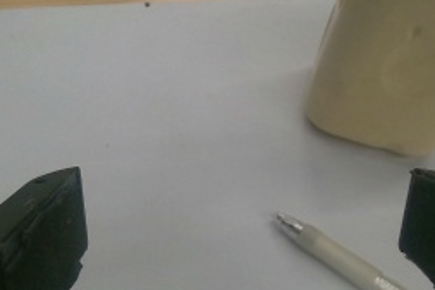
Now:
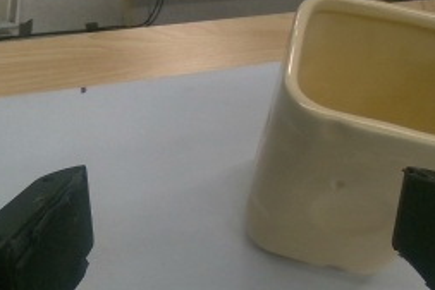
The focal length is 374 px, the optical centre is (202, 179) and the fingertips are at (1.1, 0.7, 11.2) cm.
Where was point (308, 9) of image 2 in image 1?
out of view
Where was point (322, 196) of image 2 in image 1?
[396, 50]
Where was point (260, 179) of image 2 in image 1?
[328, 51]
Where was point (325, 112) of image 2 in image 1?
out of view
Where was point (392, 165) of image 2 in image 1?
out of view
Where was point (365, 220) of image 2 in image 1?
out of view
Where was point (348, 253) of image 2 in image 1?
[411, 124]
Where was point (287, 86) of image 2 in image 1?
out of view
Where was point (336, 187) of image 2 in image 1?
[412, 36]
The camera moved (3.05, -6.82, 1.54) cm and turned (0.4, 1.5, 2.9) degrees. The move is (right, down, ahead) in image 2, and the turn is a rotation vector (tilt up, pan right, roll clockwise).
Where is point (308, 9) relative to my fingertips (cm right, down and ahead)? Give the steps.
Same point in image 1: out of view, so can't triangulate
Depth ≈ 15.9 cm
Right of the camera = (x − centre x) × depth / focal length = (308 − 202) × 15.9 / 374 = 4.5 cm
Down from the camera = (y − centre y) × depth / focal length = (9 − 179) × 15.9 / 374 = -7.2 cm
Offset = (right, down, depth) − fingertips = (4.5, -7.2, 15.9) − (1.1, 0.7, 11.2) = (3.4, -7.9, 4.7) cm
Between the fingers? no
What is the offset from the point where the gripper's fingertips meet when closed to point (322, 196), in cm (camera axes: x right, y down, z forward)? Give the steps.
Same point in image 1: (396, 50)
Lens distortion: small
Corrected for the turn = (396, 50) rotated by (-0.4, -1.5, -2.9) degrees = (377, 45)
Disparity in y = 45 − 196 = -151 px
Pixels from centre = 45 − 179 = -134 px
Depth = (focal length × move down − pixels from centre × move ahead) / disparity = (374 × (-6.82) − (-134) × 1.54) / (-151) = (-2550.68 − (-206.36)) / (-151) = -2344.32 / (-151) = 15.5 cm
Right of the camera = (x − centre x) × depth / focal length = (322 − 202) × 15.5 / 374 = 5.0 cm
Down from the camera = (y − centre y) × depth / focal length = (196 − 179) × 15.5 / 374 = 0.7 cm
Offset = (right, down, depth) − fingertips = (5.0, 0.7, 15.5) − (1.1, 0.7, 11.2) = (3.9, 0.0, 4.3) cm
Between the fingers? no
